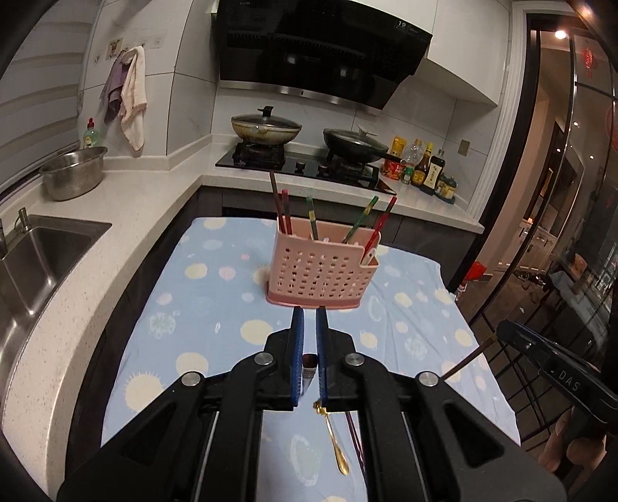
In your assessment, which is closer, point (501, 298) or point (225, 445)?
point (225, 445)

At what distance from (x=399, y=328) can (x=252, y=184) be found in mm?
634

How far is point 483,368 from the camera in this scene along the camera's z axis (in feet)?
1.189

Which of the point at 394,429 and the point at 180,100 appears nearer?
the point at 394,429

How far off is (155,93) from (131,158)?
25.1 cm

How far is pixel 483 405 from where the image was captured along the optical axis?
0.936 feet

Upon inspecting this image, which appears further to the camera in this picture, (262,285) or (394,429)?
(262,285)

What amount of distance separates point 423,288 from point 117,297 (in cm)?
67.3

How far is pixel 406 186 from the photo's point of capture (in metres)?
1.197

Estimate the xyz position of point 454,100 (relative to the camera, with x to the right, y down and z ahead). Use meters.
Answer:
(0.969, -1.001, 1.129)

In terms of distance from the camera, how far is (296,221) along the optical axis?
39.7cm

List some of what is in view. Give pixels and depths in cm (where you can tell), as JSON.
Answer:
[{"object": "white countertop", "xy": [128, 182], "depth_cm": 57.9}, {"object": "gas hob", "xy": [305, 164]}, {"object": "steel sink", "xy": [43, 251]}, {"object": "black extractor hood", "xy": [321, 50], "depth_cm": 78.3}]

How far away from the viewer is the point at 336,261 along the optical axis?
14.88 inches

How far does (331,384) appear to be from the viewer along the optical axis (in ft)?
0.210

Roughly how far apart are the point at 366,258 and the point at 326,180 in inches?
21.84

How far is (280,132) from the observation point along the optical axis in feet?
2.891

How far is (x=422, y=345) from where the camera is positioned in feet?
1.310

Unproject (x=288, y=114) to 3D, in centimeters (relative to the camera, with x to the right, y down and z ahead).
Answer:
(-11.8, -75.1, 116.2)
